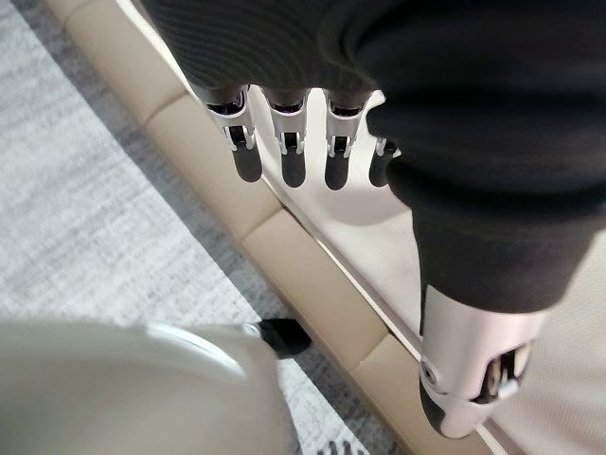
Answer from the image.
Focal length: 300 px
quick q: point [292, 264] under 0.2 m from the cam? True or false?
False
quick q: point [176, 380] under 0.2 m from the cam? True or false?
True
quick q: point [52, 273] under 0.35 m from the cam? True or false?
False
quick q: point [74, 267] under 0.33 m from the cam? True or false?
False
